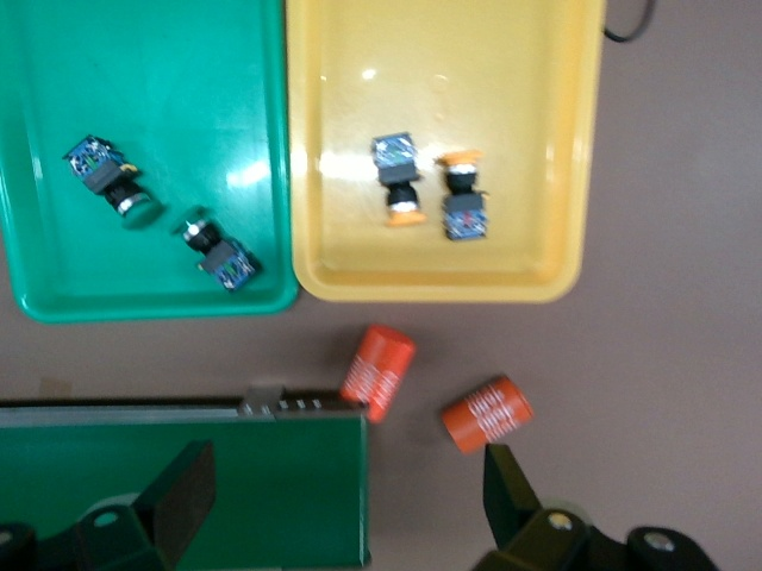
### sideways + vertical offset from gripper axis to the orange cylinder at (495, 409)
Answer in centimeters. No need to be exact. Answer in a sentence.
Move 12 cm right and 9 cm down.

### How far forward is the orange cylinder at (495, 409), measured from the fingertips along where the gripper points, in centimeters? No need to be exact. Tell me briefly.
Looks like 27 cm.

